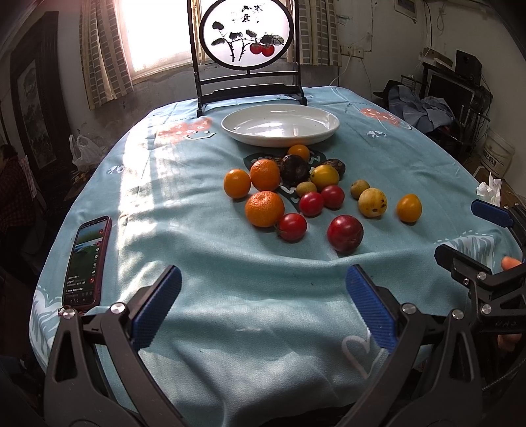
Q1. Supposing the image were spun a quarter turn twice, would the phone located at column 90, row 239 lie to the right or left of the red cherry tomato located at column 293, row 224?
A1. Right.

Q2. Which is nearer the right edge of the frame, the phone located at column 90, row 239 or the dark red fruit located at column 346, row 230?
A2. The dark red fruit.

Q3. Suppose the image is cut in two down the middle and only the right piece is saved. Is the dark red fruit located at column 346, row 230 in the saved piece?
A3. Yes.

